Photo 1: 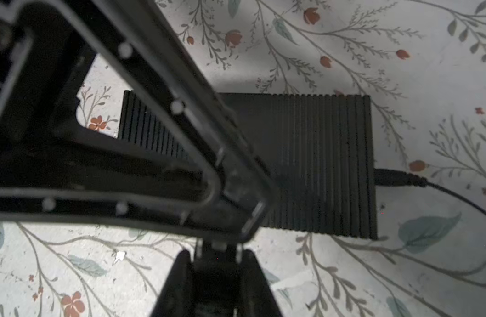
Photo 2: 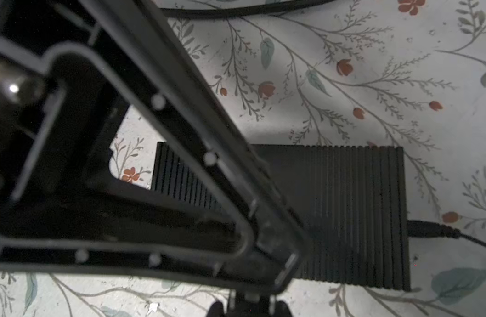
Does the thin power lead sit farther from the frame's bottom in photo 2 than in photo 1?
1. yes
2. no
2. no
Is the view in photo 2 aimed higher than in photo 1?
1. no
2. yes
2. yes
